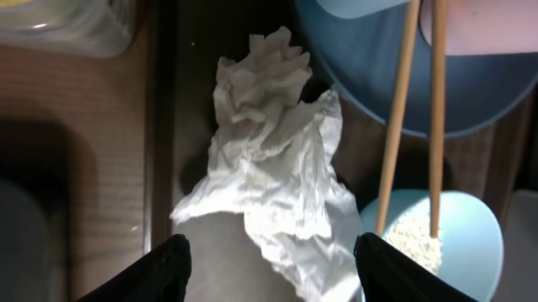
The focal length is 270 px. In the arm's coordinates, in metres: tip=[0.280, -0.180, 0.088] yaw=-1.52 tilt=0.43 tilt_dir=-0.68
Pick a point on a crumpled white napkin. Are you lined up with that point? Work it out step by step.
Crumpled white napkin: pixel (274, 168)
Going straight down, the gripper lands at: (237, 197)
Error right in the image ≈ 0.021 m
Error up in the image ≈ 0.016 m
Image right, in the arm's axes = (cos(yaw), sin(yaw)) = (cos(-1.52), sin(-1.52)) = (0.051, -0.999)
Image up, in the arm's axes = (-sin(yaw), cos(yaw)) = (0.999, 0.051)
Move = error right × image right + error up × image up = 0.021 × (0.051, -0.999) + 0.016 × (0.999, 0.051) = (0.017, -0.020) m
New position = tip + move = (0.280, -0.180) + (0.017, -0.020) = (0.297, -0.200) m
Length of the move = √(0.017² + (-0.020)²) = 0.026 m
Lined up (within 0.02 m)? 0.026 ≥ 0.02, so no
